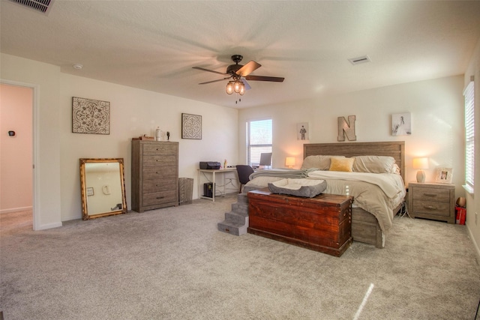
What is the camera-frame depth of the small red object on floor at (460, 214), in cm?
375.0
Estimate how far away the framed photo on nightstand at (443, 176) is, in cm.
409.8
